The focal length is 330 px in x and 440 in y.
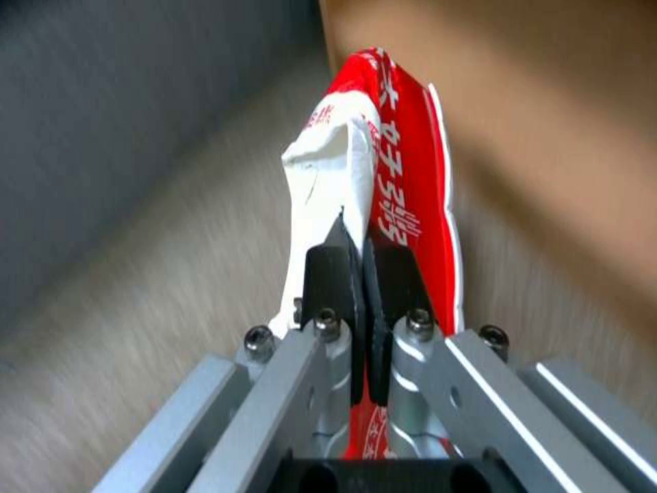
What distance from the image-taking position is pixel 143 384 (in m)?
0.333

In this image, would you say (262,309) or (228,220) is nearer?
(262,309)

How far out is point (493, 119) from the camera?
32.2cm

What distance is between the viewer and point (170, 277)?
0.380 metres

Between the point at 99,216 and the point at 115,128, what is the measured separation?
0.262ft

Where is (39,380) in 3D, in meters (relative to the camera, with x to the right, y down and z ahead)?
(-0.319, 0.110, 0.361)

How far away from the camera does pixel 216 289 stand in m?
0.360

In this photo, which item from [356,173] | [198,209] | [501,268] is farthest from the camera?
[198,209]

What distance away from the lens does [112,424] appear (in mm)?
322

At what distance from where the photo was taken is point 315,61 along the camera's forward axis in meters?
0.461

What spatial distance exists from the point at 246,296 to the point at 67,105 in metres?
0.211

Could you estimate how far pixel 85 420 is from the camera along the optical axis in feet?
1.083

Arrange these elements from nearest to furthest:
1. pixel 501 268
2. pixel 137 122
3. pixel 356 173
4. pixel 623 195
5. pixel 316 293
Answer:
pixel 316 293, pixel 356 173, pixel 623 195, pixel 501 268, pixel 137 122

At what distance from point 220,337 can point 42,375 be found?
0.212 meters

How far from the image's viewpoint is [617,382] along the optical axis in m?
0.254

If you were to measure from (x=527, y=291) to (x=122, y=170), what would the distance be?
16.40 inches

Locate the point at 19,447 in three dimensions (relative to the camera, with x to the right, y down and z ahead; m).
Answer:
(-0.316, 0.153, 0.336)

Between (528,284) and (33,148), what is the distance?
457 millimetres

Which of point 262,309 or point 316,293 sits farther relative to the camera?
point 262,309

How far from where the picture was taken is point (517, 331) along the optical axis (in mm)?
278

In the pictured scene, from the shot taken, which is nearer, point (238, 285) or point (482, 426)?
point (482, 426)

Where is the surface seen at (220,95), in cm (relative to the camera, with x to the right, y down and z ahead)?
(-13.2, -13.6, 39.9)

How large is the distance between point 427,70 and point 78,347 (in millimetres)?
438
